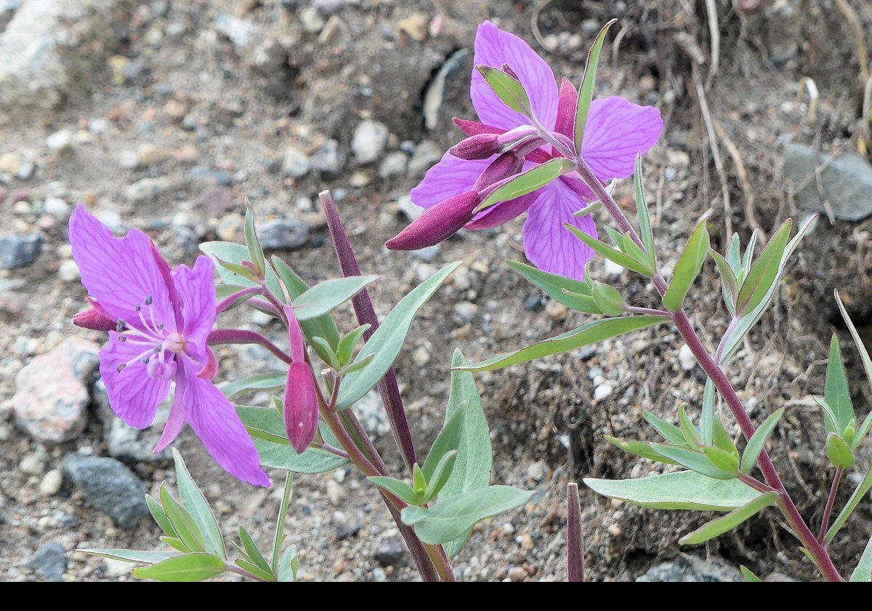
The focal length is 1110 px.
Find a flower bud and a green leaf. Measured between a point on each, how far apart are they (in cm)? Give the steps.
Flower bud: pixel (437, 222), depth ~ 16.6 cm
Green leaf: pixel (570, 340), depth ~ 16.9 cm
Offset in the image plane ~ 2.7 cm
Depth offset = 16.9 - 16.6 = 0.3 cm
Distance = sqrt(offset in the image plane**2 + depth offset**2) = sqrt(2.7**2 + 0.3**2) = 2.7 cm
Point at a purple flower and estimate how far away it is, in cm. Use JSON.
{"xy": [158, 340], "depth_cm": 16.9}
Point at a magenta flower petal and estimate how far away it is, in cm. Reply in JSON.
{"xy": [118, 269], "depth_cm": 16.7}
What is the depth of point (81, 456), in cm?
26.3
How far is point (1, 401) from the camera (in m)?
0.270
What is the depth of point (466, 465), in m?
0.198
